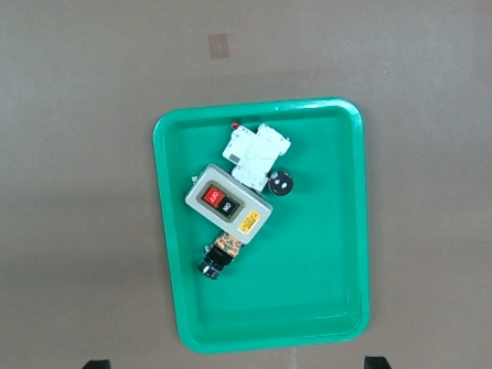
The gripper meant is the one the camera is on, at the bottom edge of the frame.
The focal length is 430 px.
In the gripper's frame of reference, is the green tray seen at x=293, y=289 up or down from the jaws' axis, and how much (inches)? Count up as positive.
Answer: -3.7
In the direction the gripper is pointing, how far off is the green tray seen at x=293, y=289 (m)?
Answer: 0.434
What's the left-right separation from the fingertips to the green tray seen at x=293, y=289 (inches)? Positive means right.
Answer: 1.9
